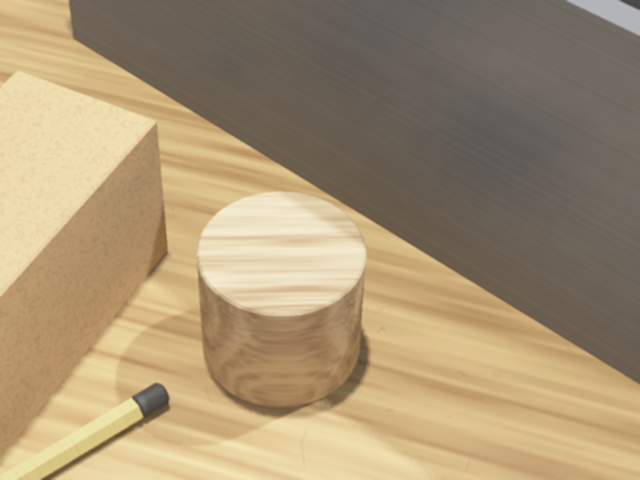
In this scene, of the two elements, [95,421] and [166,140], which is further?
[166,140]

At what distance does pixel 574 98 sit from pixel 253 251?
10.0 centimetres

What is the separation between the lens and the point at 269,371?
38.7 cm

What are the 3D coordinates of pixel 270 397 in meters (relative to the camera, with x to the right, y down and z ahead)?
(-0.015, 0.047, 0.396)

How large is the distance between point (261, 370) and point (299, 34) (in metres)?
0.110

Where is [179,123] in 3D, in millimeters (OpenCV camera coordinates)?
(-51, -43, 486)

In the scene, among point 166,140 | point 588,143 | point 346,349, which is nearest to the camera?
point 588,143

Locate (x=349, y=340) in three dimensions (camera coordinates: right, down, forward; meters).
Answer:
(0.009, 0.030, 0.394)

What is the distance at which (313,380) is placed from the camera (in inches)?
15.48

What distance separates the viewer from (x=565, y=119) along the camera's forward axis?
0.367 meters

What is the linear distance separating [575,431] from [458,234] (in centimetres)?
7.3

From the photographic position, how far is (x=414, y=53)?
0.393m

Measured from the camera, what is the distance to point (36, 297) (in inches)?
14.59

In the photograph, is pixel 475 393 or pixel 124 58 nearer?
pixel 475 393

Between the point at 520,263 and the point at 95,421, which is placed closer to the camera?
the point at 95,421

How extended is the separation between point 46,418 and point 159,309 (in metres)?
0.052

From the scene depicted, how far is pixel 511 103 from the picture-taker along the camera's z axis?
14.86 inches

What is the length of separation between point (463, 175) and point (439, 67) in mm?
38

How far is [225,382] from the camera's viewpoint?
0.401 metres

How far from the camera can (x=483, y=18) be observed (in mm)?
366

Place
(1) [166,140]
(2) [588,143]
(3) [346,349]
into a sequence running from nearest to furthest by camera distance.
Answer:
(2) [588,143] < (3) [346,349] < (1) [166,140]

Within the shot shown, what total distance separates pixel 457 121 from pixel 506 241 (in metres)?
0.043

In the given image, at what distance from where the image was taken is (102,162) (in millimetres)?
387
